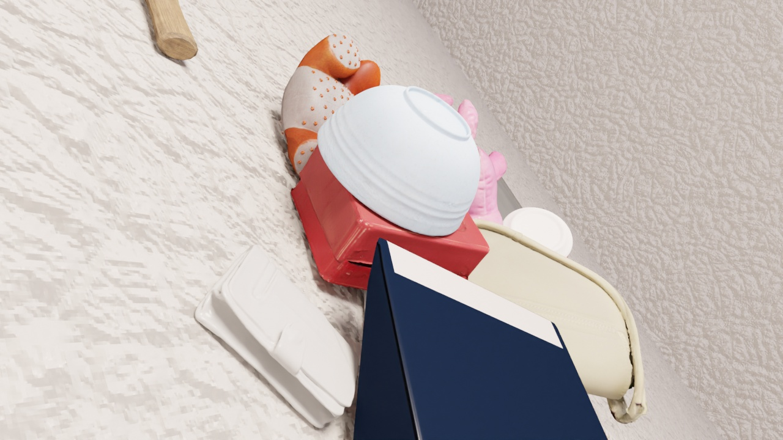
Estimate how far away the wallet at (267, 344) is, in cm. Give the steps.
Opposite edges: (218, 279), (352, 402)
Actual size ≈ 12.0 cm
Size in the image = √((352 − 218)² + (402 − 279)²) = 182 px
Focal length ≈ 560 px
Distance from the camera = focal length × actual size / size in the image = 560 × 12.0 / 182 = 36.9 cm
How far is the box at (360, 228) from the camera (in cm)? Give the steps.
Opposite edges: (291, 191), (472, 271)
Actual size ≈ 18.4 cm
Size in the image = √((472 − 291)² + (271 − 191)²) = 198 px
Distance from the camera = focal length × actual size / size in the image = 560 × 18.4 / 198 = 52.0 cm
